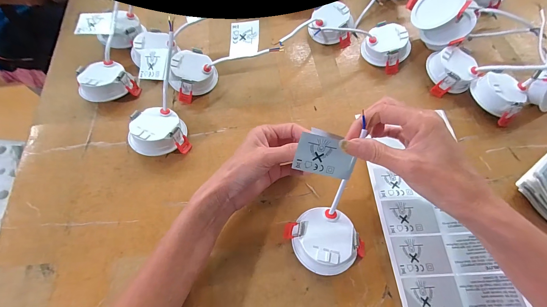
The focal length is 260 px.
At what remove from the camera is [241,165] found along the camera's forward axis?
26.5 centimetres

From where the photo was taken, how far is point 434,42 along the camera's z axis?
1.362ft

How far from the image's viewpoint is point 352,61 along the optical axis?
1.391 feet

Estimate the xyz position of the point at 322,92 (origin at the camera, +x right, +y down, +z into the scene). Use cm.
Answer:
(7.4, -9.2, 39.8)

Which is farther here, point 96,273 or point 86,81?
point 86,81

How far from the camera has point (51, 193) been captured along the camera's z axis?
32.6 cm

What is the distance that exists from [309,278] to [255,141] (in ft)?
0.525

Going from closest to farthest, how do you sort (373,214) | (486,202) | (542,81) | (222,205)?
(486,202) < (222,205) < (373,214) < (542,81)

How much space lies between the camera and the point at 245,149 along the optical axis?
0.921ft

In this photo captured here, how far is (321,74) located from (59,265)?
418mm

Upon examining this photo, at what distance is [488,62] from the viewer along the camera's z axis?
444mm

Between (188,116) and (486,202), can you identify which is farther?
(188,116)

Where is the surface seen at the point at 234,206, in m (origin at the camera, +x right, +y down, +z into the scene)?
(-0.042, 0.057, 0.281)

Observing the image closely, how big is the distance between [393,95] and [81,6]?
54.9cm

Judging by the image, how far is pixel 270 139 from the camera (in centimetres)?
29.6

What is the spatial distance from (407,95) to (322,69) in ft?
0.431

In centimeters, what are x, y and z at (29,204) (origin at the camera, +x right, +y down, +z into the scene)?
(-29.3, 6.2, 31.6)

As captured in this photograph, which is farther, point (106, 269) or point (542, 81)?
point (542, 81)

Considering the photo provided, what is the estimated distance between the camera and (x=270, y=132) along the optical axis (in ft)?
0.971

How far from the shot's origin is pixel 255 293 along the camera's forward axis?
282 mm

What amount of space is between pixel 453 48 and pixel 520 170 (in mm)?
189

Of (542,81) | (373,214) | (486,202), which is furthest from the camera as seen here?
(542,81)

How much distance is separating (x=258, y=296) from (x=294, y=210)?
10.1cm
